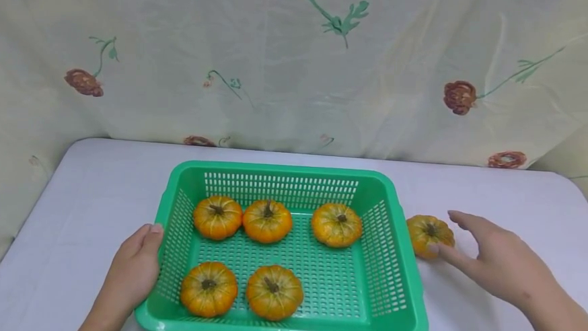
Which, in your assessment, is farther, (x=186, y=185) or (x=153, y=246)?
(x=186, y=185)

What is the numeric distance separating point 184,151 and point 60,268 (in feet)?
1.017

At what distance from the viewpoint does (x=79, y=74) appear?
19.65 inches

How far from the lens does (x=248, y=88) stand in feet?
1.793

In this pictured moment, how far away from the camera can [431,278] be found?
0.570 m

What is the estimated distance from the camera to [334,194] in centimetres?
61.9

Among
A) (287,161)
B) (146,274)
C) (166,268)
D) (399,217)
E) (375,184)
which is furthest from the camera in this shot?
(287,161)

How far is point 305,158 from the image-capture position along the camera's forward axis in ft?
2.311

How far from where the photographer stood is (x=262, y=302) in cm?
47.1

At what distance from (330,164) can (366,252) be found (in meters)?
0.215

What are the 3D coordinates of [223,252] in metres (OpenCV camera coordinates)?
(-0.113, 0.155, 0.554)

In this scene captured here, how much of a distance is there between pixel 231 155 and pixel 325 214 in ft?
0.777

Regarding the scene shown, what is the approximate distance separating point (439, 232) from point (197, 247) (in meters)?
0.385

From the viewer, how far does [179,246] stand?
0.507 meters

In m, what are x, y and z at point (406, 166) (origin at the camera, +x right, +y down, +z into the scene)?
(0.221, 0.002, 0.716)

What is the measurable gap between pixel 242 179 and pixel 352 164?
230 millimetres

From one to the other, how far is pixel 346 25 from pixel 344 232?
332mm

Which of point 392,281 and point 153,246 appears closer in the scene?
point 153,246

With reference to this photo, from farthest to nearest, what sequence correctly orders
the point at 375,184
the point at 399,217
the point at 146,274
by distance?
1. the point at 375,184
2. the point at 399,217
3. the point at 146,274

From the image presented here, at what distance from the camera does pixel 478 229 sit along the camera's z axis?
47.7 centimetres

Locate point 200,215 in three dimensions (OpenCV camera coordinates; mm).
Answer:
(-148, 89, 539)

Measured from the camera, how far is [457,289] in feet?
1.848

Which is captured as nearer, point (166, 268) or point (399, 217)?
point (166, 268)
